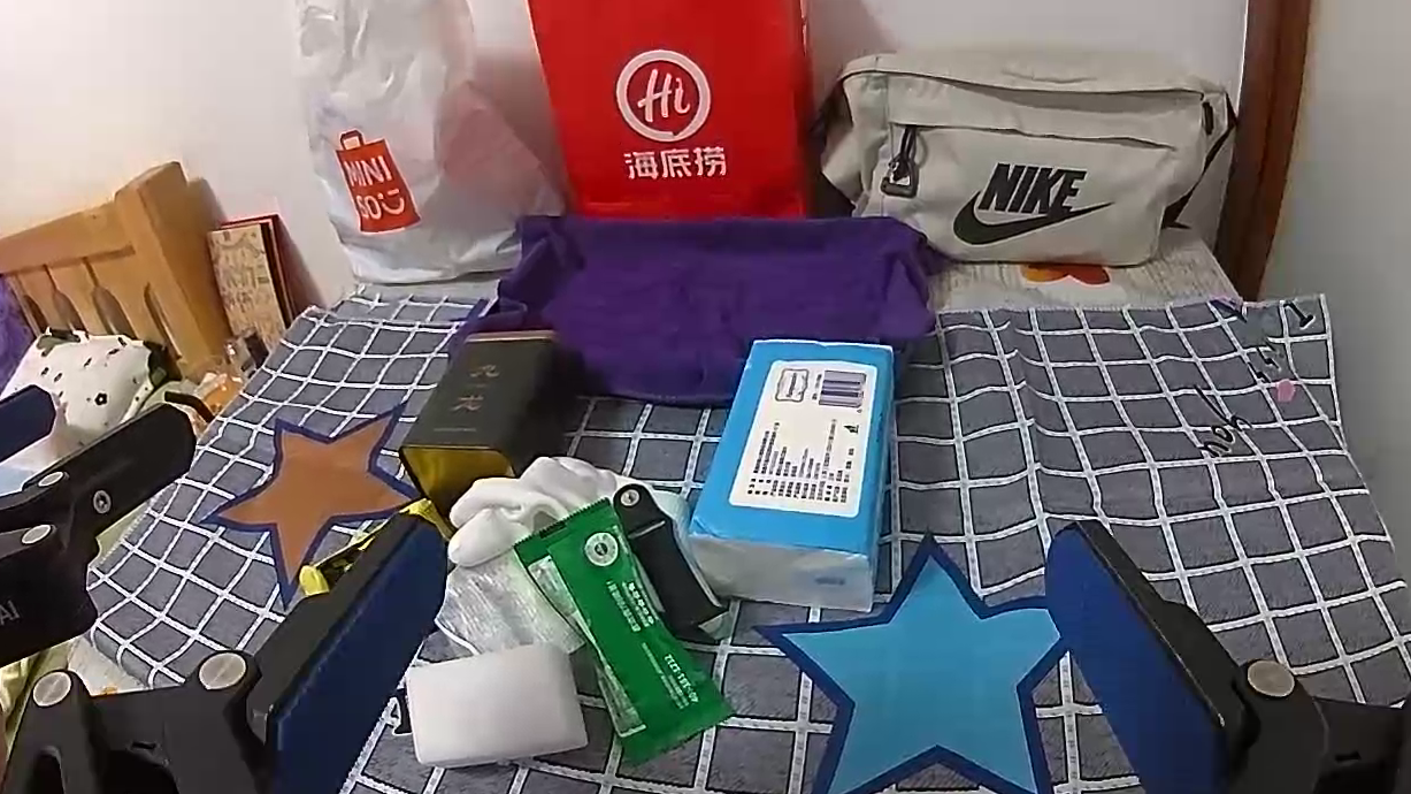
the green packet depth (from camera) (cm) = 29.9
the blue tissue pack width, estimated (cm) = 9.2
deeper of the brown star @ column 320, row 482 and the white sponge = brown star
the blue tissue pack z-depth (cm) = 34.2
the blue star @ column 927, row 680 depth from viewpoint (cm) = 30.0
